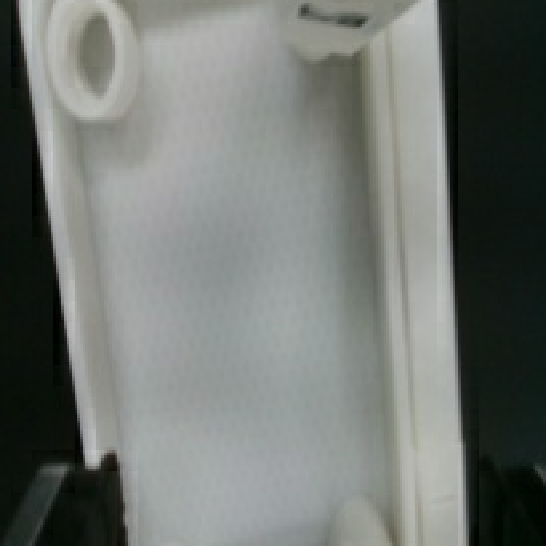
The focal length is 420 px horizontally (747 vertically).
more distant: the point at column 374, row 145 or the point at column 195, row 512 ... point at column 195, row 512
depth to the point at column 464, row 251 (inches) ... 9
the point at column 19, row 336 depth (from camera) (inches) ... 9
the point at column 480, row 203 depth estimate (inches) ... 8
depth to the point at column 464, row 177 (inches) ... 8
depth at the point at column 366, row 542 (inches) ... 8
